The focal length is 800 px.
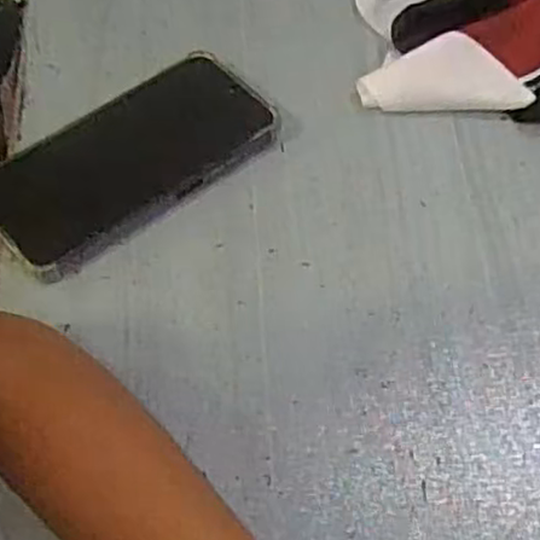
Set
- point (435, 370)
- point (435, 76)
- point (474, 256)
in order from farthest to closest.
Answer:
point (435, 76), point (474, 256), point (435, 370)

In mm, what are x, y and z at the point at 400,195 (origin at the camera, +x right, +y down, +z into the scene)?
(75, -43, 466)

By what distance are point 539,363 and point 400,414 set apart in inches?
3.10

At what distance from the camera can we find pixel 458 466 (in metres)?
0.38

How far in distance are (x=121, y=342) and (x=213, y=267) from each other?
65mm

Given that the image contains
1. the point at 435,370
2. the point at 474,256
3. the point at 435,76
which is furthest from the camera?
the point at 435,76

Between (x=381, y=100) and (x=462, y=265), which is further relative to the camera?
(x=381, y=100)

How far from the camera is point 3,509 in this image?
0.36 metres

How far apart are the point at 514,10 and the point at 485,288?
0.18 m

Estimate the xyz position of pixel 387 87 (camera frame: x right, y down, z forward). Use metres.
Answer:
(0.071, -0.111, 0.497)

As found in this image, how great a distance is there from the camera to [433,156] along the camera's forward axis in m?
0.48

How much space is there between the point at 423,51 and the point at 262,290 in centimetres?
18.6

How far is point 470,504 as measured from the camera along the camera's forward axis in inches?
14.49

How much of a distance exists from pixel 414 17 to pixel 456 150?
0.292 ft

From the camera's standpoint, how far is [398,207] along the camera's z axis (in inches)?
18.15

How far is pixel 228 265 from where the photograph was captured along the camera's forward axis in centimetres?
43.8

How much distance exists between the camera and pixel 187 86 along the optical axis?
19.73 inches

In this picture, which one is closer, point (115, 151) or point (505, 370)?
point (505, 370)

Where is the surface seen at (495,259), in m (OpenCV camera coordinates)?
(0.125, -0.006, 0.447)

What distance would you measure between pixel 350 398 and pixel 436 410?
4.2 centimetres

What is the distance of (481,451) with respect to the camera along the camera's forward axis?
15.00 inches

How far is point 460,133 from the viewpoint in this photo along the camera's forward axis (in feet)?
1.61
